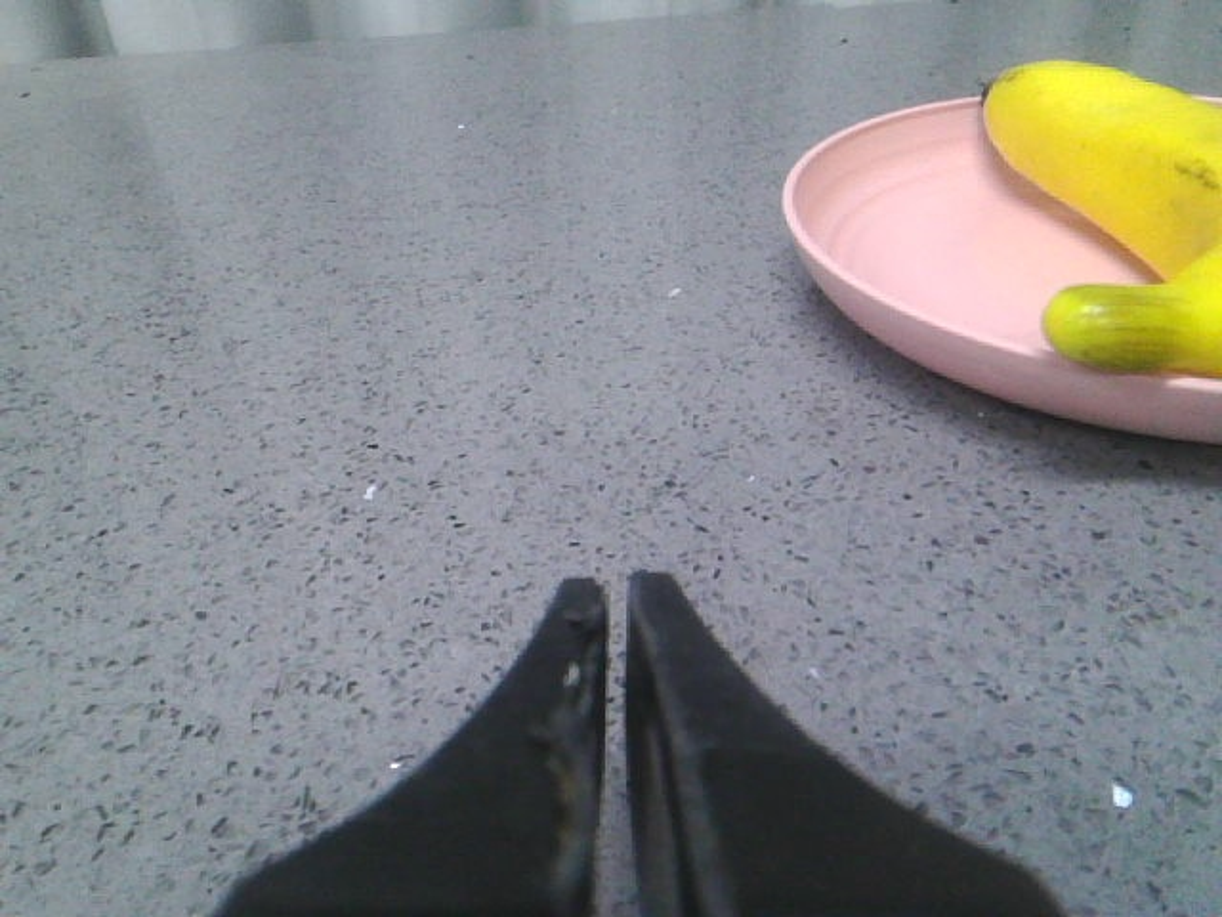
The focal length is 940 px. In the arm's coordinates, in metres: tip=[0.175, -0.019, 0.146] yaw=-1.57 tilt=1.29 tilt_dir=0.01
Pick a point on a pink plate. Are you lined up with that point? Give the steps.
Pink plate: pixel (923, 237)
Spot straight below the gripper: (606, 865)
Offset right in the picture ≈ 0.101 m
Offset up in the picture ≈ 0.208 m
Picture right, in the arm's axes = (cos(yaw), sin(yaw)) = (cos(-1.57), sin(-1.57)) = (0.001, -1.000)
Picture up, in the arm's axes = (-sin(yaw), cos(yaw)) = (1.000, 0.001)
Move = offset right × picture right + offset up × picture up = 0.101 × (0.001, -1.000) + 0.208 × (1.000, 0.001) = (0.208, -0.101) m
Target = tip + move = (0.175, -0.019) + (0.208, -0.101) = (0.383, -0.120) m
Distance to move = √(0.208² + (-0.101)²) = 0.231 m
Lined up (within 0.02 m)? 0.231 ≥ 0.02, so no
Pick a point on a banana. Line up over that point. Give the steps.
Banana: pixel (1117, 144)
Spot straight below the gripper: (606, 865)
Offset right in the picture ≈ 0.143 m
Offset up in the picture ≈ 0.189 m
Picture right, in the arm's axes = (cos(yaw), sin(yaw)) = (cos(-1.57), sin(-1.57)) = (0.001, -1.000)
Picture up, in the arm's axes = (-sin(yaw), cos(yaw)) = (1.000, 0.001)
Move = offset right × picture right + offset up × picture up = 0.143 × (0.001, -1.000) + 0.189 × (1.000, 0.001) = (0.189, -0.143) m
Target = tip + move = (0.175, -0.019) + (0.189, -0.143) = (0.364, -0.162) m
Distance to move = √(0.189² + (-0.143)²) = 0.237 m
Lined up before moving (within 0.02 m)? 0.237 ≥ 0.02, so no
